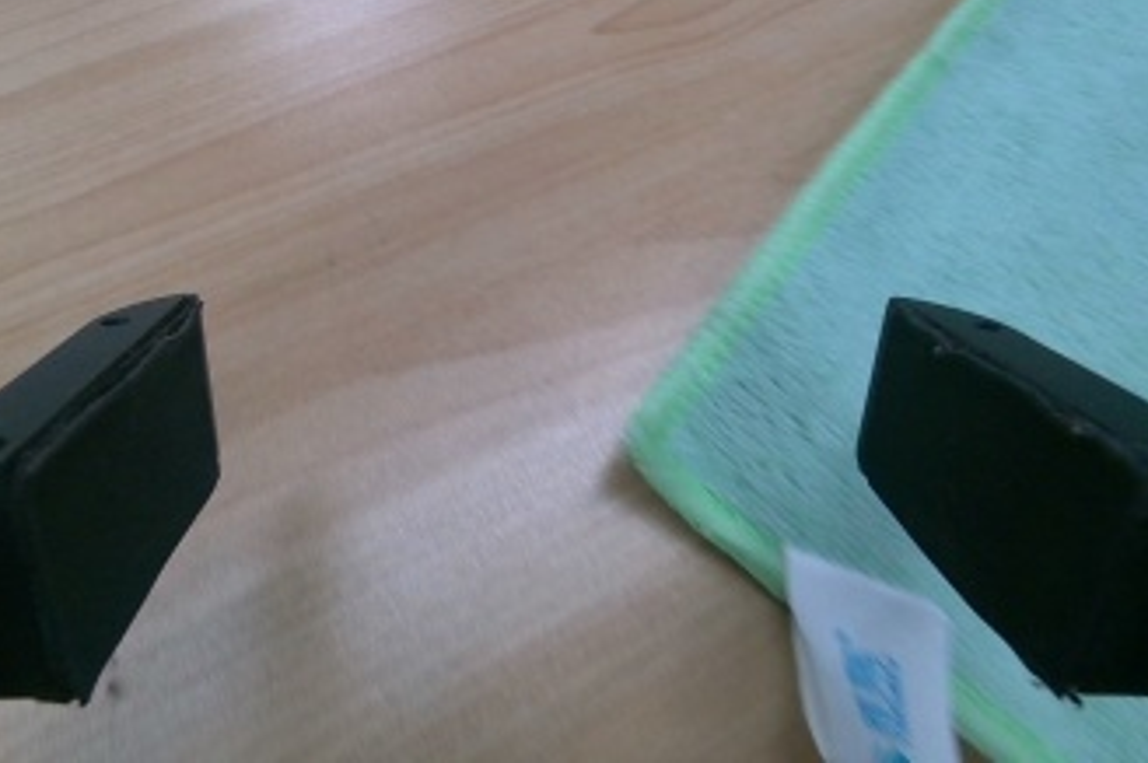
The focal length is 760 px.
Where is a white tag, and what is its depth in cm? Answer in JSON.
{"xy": [869, 631], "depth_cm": 11.3}
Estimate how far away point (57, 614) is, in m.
0.063
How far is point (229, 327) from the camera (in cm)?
14.1
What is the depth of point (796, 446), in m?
0.131
